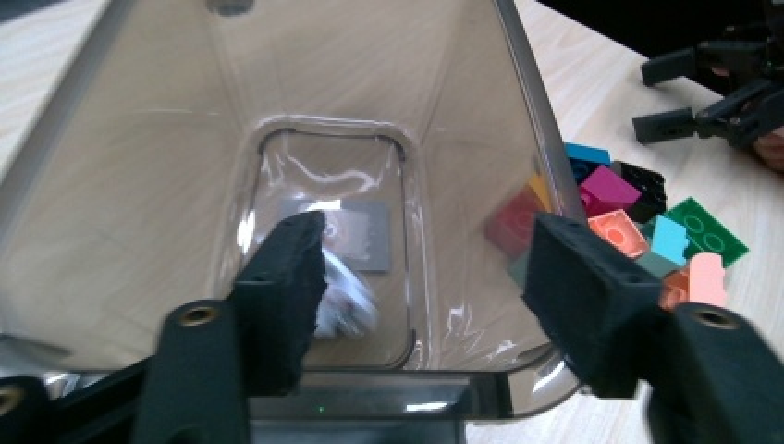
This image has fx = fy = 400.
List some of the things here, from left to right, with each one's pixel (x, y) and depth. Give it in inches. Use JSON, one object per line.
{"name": "gray rectangular card", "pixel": [357, 232], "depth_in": 10.2}
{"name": "blue toy brick", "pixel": [583, 160], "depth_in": 10.8}
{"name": "magenta toy brick", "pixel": [603, 191], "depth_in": 10.3}
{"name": "orange toy brick", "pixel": [616, 228], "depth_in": 10.1}
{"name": "light blue toy brick", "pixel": [670, 241], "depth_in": 10.0}
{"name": "green toy brick", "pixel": [705, 232], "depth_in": 11.1}
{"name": "pink toy brick", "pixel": [707, 272], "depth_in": 9.8}

